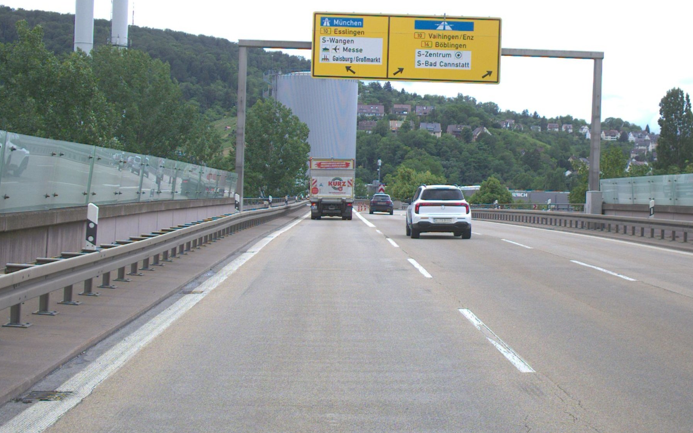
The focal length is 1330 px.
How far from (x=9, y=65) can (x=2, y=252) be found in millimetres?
46934

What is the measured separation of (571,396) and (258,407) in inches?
96.3

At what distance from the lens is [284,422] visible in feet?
29.0

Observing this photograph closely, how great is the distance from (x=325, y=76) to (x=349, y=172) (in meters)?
19.4

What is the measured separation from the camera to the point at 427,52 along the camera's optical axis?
2211 inches

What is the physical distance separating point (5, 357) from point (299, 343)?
318cm

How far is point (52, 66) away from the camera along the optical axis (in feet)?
191

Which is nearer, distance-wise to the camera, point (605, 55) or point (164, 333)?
point (164, 333)

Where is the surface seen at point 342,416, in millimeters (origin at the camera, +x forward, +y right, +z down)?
(9151, -28, 1366)

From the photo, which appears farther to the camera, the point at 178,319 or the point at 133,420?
the point at 178,319

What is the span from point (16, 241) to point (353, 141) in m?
58.7

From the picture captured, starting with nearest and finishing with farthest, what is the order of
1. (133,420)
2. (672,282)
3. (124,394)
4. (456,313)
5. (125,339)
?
(133,420)
(124,394)
(125,339)
(456,313)
(672,282)

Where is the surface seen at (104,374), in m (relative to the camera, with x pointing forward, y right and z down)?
(11.04, -2.01, 1.30)

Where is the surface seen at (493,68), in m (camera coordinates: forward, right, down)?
(56.21, 6.24, -6.22)

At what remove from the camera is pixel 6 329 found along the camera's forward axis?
42.8 feet

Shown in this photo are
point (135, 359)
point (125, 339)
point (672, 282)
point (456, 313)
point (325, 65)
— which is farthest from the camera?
point (325, 65)

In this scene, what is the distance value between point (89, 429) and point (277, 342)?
16.6 ft

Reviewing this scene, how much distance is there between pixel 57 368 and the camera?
430 inches

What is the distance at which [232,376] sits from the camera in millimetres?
11015

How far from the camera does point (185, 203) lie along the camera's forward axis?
33234mm

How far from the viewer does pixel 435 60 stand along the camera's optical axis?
56201 millimetres

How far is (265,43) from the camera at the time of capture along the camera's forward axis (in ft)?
185

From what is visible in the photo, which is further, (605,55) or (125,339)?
(605,55)
